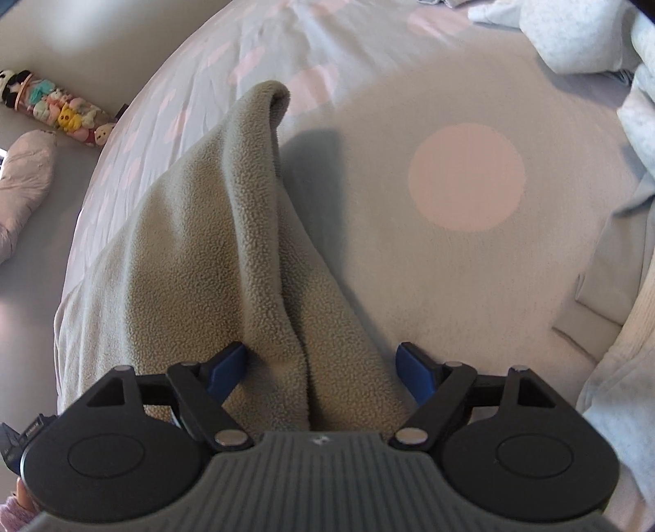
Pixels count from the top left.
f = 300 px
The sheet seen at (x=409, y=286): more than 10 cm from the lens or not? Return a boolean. true
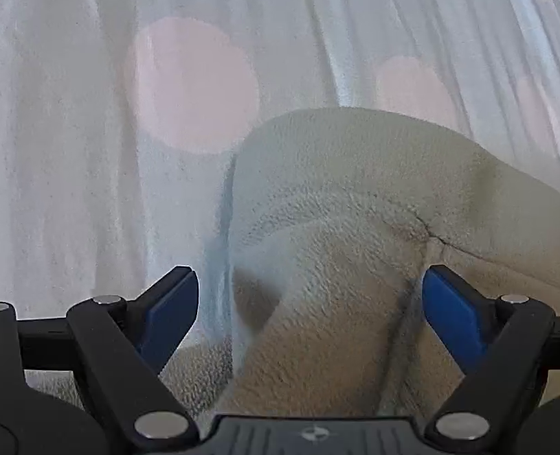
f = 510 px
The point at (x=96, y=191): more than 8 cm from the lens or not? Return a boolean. true
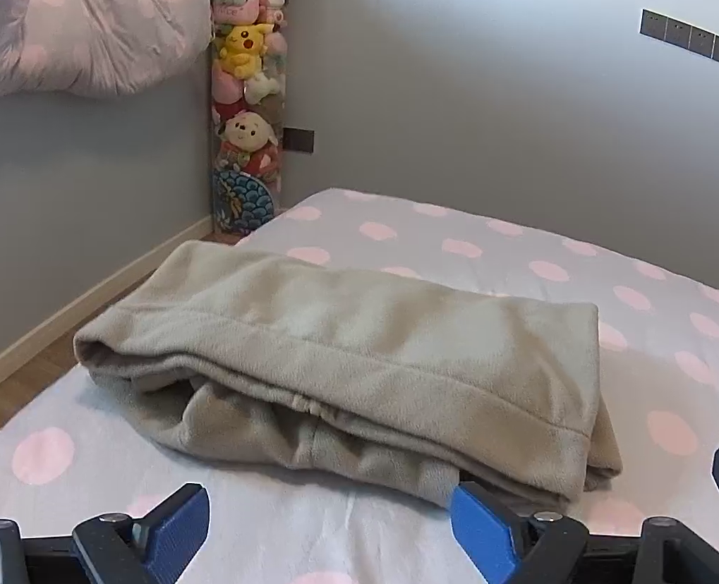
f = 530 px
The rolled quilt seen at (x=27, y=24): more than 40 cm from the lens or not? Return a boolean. true
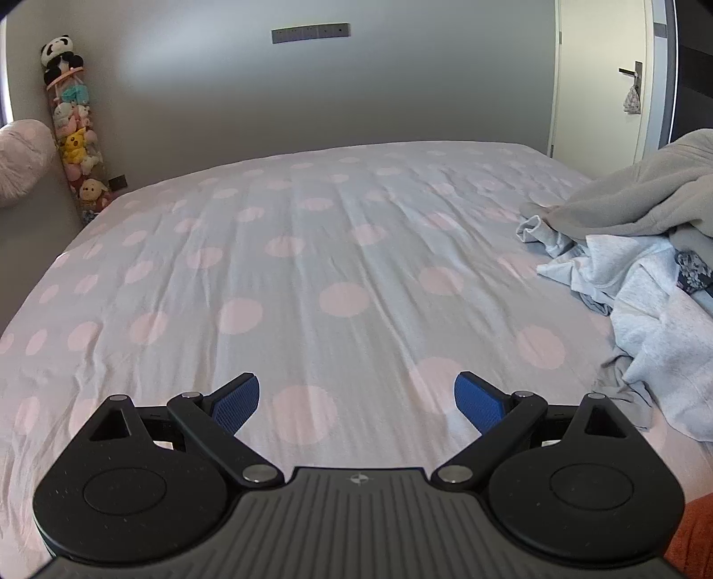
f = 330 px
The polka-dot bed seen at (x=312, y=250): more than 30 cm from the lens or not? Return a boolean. true
